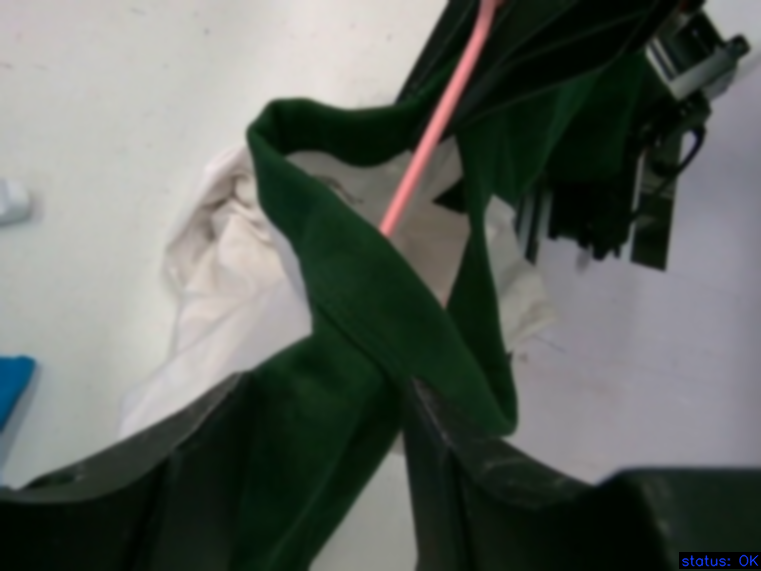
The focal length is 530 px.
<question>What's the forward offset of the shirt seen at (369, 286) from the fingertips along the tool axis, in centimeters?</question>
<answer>It's 1.9 cm.</answer>
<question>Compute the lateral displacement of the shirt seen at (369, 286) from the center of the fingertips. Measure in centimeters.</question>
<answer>Approximately 1.2 cm right.</answer>
